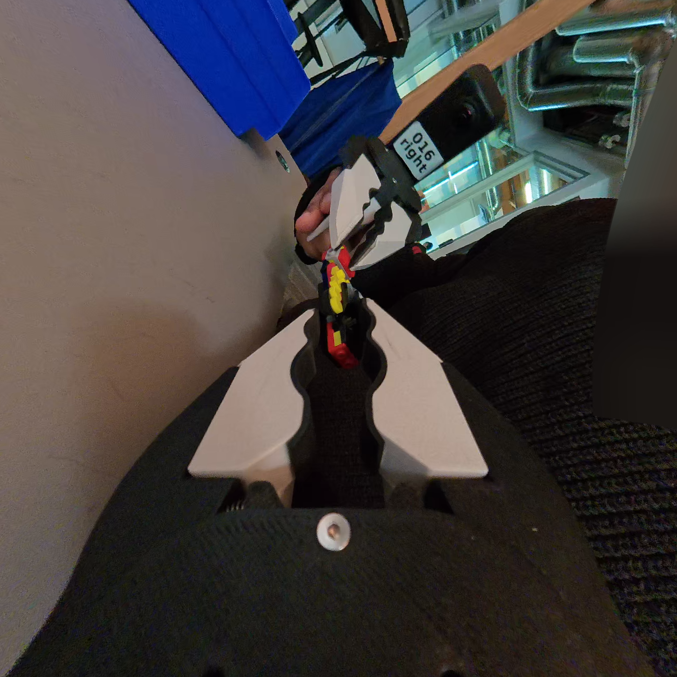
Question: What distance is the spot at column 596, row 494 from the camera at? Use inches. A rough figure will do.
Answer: Roughly 5 in.

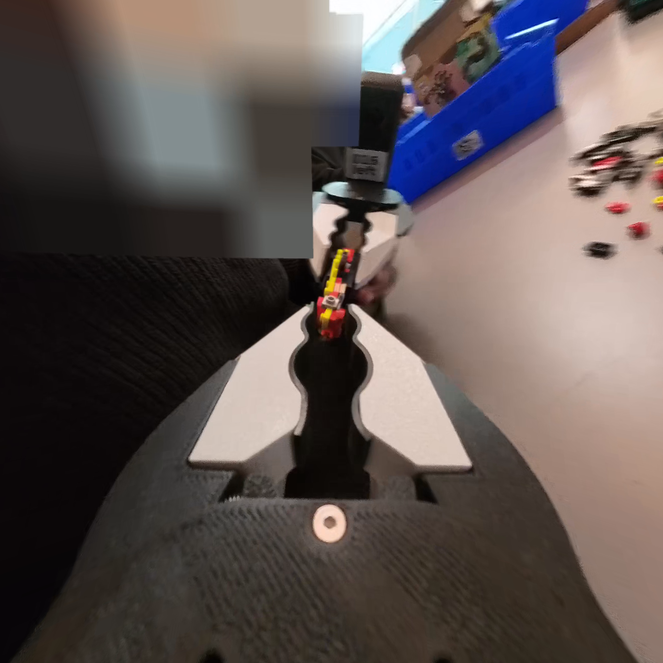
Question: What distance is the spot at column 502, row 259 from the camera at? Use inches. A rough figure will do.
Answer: Roughly 11 in.

